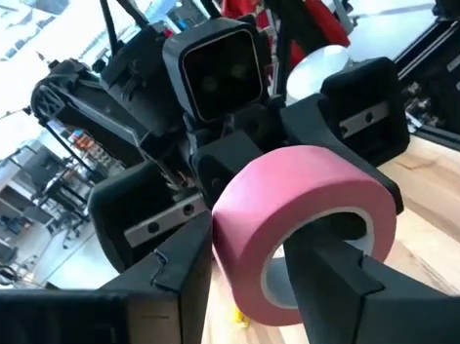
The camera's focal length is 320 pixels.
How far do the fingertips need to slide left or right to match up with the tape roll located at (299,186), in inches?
right: 0.4 in
